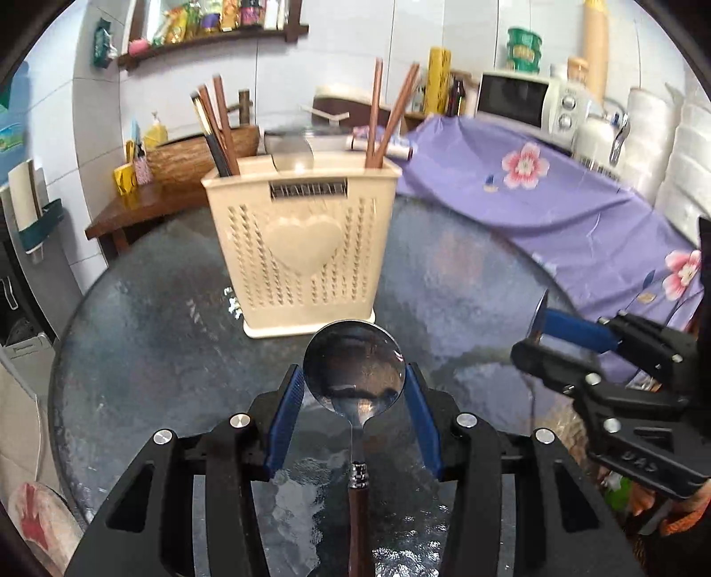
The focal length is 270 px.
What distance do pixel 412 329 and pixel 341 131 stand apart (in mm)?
694

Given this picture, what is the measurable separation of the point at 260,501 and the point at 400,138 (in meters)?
0.920

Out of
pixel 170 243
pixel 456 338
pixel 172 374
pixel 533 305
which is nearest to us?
pixel 172 374

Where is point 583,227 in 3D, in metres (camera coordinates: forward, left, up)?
(0.491, -0.574, 0.178)

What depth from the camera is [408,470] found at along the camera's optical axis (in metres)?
0.168

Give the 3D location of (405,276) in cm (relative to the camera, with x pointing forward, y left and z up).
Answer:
(35.5, -6.6, 2.9)

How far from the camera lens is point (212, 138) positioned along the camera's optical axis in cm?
16.9

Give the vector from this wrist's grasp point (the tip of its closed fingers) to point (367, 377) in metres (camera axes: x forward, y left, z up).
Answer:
(0.001, -0.006, -0.005)

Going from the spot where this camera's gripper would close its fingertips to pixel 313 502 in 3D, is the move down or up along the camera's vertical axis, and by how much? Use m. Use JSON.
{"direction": "down", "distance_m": 0.104}

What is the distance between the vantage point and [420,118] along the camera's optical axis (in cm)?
104.4

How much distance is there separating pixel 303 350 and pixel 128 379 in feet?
0.632

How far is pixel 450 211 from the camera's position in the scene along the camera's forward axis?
56.5cm

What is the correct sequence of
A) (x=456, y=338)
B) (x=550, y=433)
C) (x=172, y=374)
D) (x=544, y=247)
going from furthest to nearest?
(x=544, y=247) → (x=456, y=338) → (x=172, y=374) → (x=550, y=433)

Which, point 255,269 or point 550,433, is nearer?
point 550,433

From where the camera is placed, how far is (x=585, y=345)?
124 mm

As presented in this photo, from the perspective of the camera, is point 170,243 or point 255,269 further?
point 170,243

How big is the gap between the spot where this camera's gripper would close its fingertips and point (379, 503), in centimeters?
10.9

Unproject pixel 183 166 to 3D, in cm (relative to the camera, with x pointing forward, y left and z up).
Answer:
(57.1, 46.7, 36.0)

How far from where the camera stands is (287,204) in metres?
0.177

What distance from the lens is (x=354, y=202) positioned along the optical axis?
0.186m

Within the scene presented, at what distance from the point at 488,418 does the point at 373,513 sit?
0.125 meters

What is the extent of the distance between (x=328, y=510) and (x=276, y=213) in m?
0.210

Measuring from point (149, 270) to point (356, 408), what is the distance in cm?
39.7

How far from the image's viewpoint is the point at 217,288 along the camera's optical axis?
31.4 centimetres

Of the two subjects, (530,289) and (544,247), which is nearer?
(530,289)

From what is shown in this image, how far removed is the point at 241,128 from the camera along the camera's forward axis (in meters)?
0.770

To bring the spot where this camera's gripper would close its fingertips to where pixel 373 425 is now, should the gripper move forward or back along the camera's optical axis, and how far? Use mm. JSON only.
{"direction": "forward", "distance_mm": 67}
